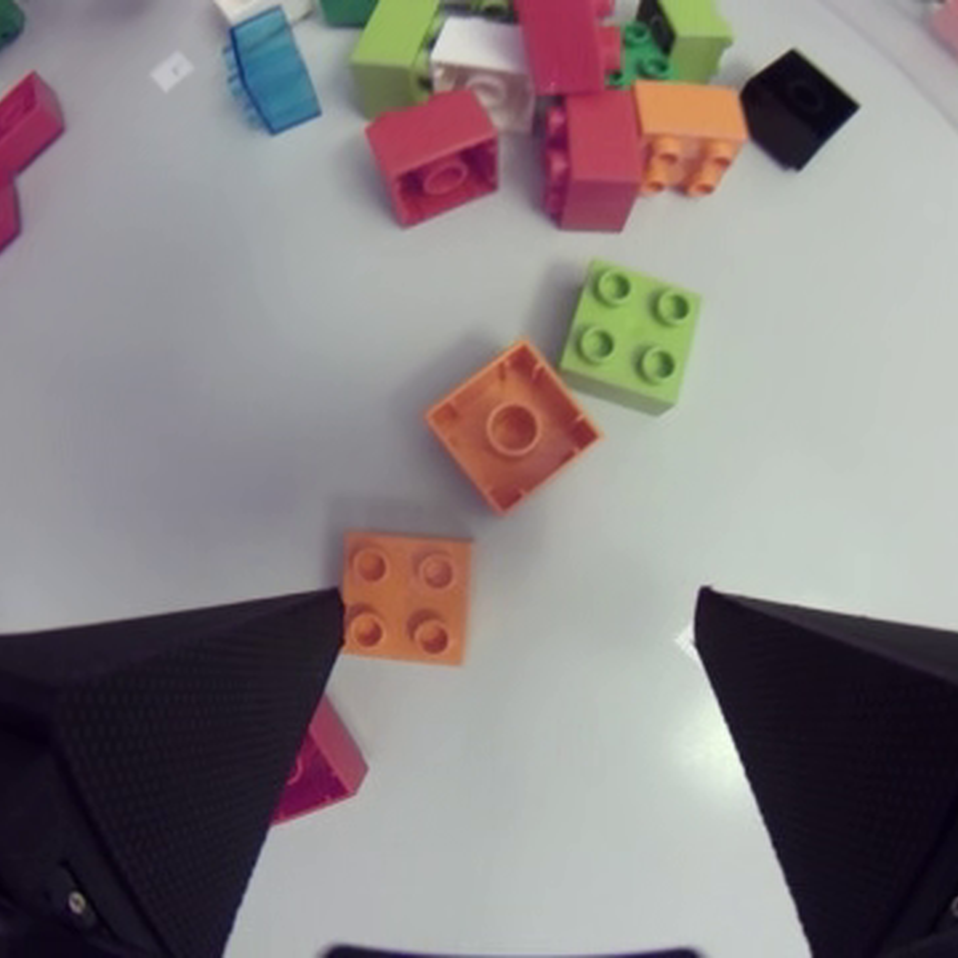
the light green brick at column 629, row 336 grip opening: 1.3 inches.
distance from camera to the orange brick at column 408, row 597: 5.6 inches.
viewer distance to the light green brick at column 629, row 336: 5.9 inches.
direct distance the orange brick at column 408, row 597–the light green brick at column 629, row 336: 3.3 inches.
